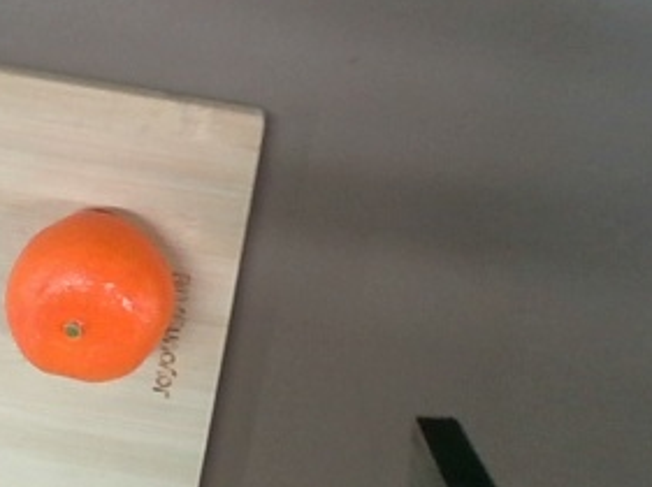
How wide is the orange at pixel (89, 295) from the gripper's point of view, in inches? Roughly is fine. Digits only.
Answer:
3
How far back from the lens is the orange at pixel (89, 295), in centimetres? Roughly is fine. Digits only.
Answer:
38
